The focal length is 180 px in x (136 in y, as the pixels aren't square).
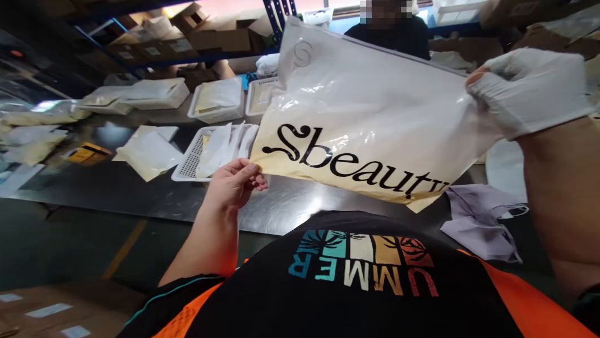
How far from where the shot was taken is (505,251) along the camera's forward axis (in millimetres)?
441

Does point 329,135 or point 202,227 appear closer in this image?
point 329,135

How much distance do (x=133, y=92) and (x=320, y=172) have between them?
166.5cm

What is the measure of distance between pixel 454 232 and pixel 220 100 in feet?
4.374

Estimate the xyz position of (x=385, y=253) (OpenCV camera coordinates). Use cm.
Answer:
(10.6, 13.9, 20.0)

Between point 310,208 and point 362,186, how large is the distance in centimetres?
48.6

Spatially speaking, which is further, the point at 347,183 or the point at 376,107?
the point at 347,183

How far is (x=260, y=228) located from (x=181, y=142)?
1.420 m

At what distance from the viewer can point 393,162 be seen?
24.8 centimetres

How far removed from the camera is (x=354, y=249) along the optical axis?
0.690 feet

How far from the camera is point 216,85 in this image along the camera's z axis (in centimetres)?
119.2

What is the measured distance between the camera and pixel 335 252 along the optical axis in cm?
20.6

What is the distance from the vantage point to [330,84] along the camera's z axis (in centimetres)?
24.3

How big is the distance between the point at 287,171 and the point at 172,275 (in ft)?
0.953

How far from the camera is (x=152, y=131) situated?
3.969ft

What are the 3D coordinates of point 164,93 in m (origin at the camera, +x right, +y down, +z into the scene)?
(-0.863, -0.630, 1.295)

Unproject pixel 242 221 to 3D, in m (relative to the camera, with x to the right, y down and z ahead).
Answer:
(-0.239, 0.292, 0.743)

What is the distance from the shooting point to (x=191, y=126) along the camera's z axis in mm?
1583

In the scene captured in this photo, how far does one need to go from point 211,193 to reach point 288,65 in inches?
10.35

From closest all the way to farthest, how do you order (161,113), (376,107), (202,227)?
1. (376,107)
2. (202,227)
3. (161,113)

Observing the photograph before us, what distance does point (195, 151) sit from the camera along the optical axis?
3.103 feet

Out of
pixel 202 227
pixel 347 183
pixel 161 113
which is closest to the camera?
pixel 347 183
